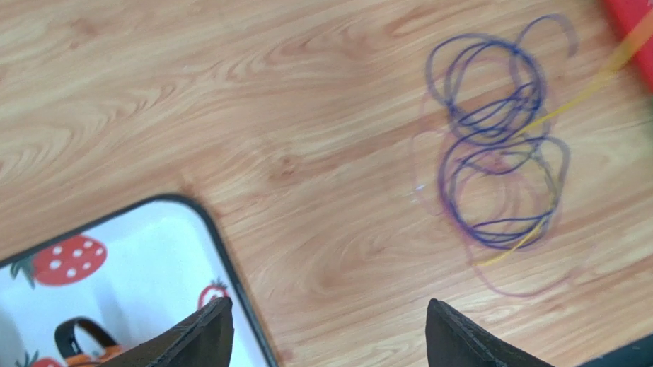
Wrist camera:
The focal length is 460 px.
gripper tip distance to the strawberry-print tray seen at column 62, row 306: 353 millimeters.
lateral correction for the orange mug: Left.
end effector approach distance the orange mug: 69 millimeters.
